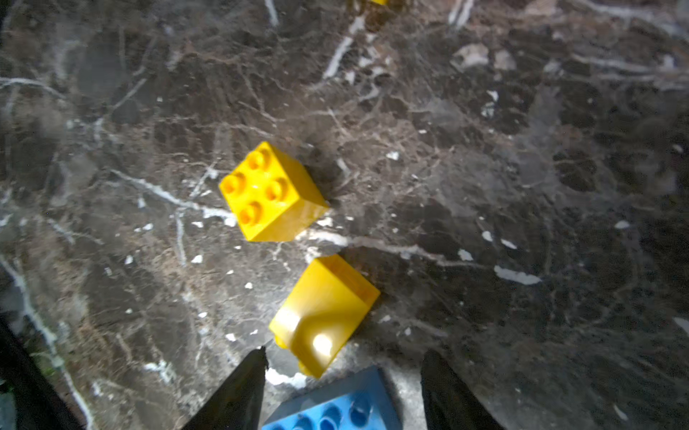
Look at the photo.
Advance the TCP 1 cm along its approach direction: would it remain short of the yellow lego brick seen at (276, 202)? Yep.
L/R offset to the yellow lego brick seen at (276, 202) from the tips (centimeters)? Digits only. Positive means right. -3
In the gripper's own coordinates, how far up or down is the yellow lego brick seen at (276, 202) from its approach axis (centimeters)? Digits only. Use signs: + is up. 5
